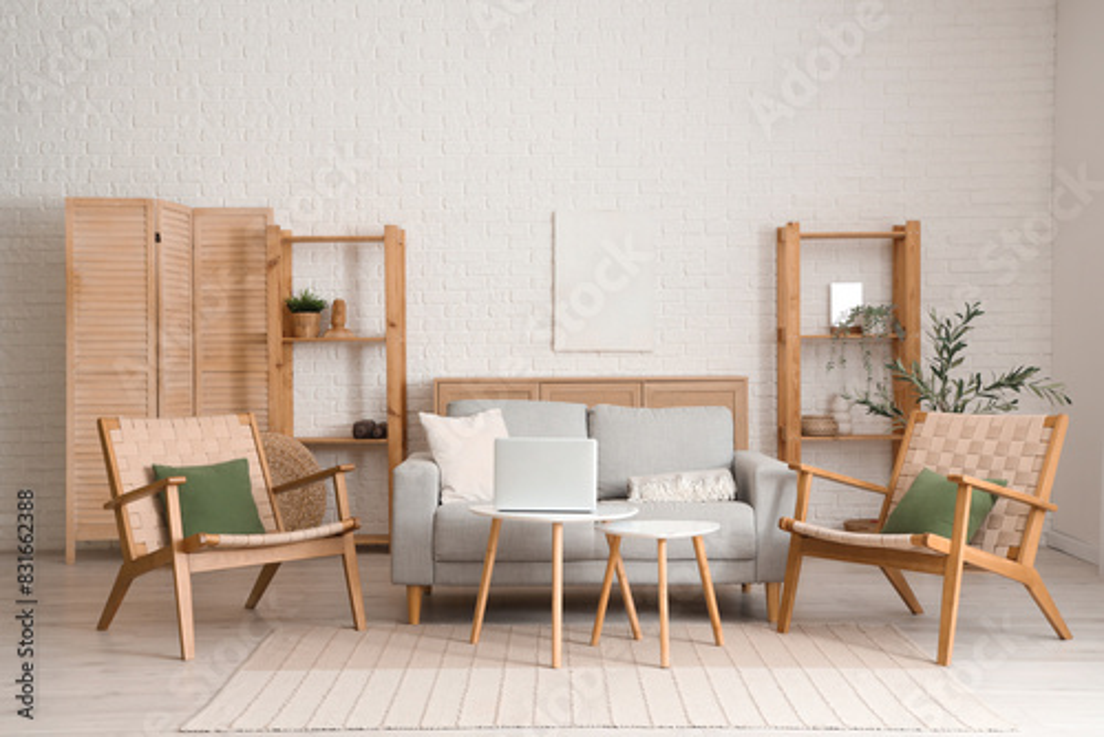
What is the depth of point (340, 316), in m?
6.402
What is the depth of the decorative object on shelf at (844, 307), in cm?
652.0
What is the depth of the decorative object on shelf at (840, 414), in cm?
645.3
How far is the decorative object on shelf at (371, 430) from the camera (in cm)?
639.8
